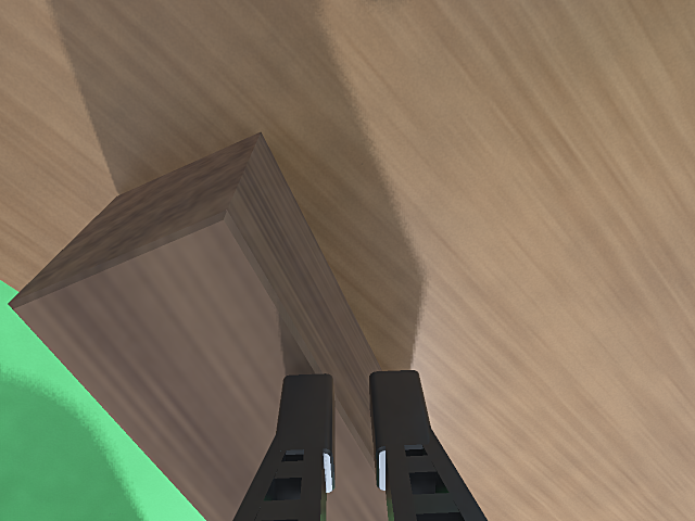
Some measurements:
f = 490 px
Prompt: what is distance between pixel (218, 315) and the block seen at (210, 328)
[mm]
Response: 4 mm

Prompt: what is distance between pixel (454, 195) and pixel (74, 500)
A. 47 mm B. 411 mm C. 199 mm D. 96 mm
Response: C

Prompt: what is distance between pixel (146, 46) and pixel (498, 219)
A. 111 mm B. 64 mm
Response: A

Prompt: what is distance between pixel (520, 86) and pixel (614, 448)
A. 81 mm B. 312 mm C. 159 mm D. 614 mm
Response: C

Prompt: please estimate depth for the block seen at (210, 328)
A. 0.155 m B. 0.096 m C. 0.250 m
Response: B

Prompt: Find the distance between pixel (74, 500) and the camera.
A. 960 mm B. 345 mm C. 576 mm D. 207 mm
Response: D

